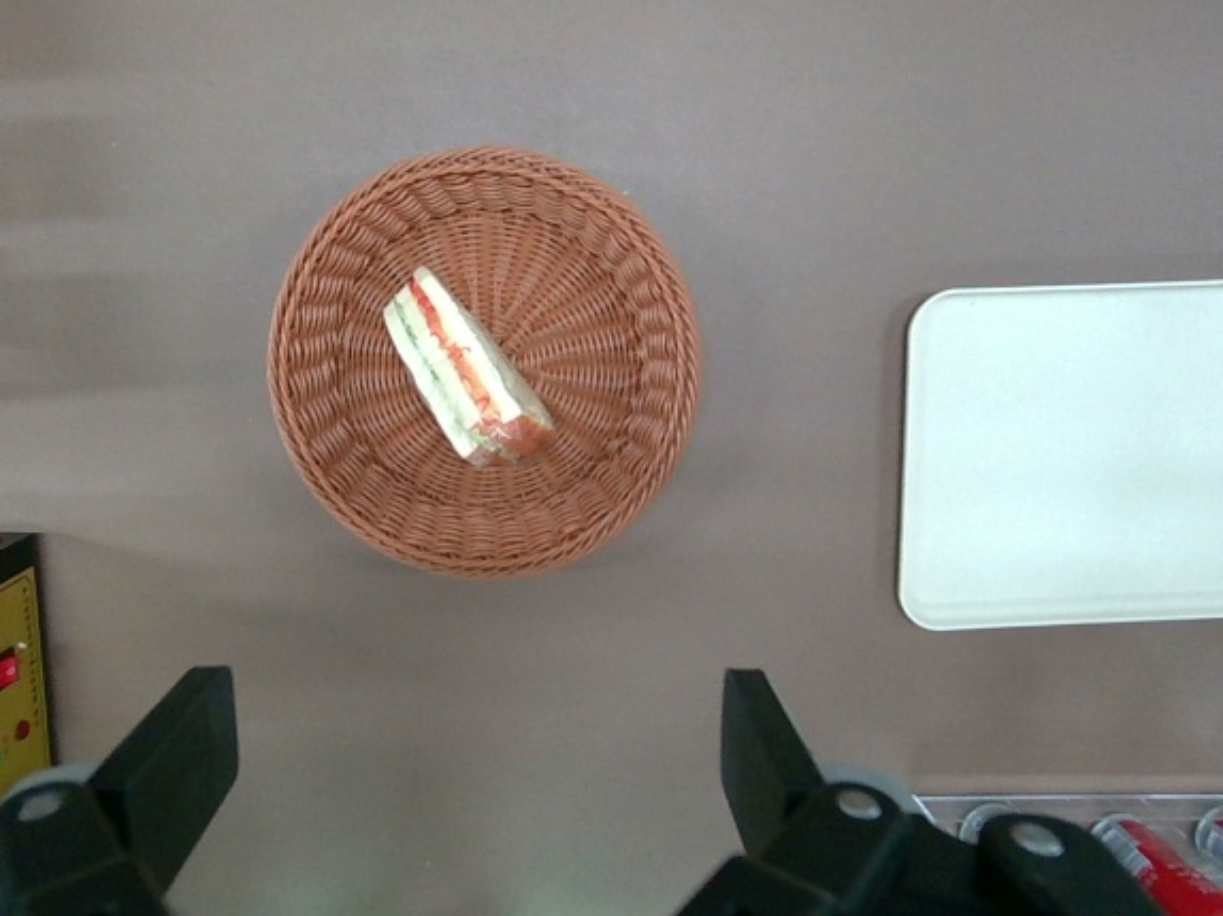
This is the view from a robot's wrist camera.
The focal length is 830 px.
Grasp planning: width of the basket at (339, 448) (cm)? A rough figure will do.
I'd put it at 29 cm.
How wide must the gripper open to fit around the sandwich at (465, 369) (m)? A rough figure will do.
0.06 m or so.
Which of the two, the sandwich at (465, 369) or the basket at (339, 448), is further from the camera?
The basket is further.
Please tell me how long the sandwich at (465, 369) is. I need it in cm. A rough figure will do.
13 cm end to end.
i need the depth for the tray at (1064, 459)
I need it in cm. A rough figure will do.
63 cm, roughly.
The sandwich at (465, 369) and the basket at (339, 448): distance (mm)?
Estimated: 139 mm.
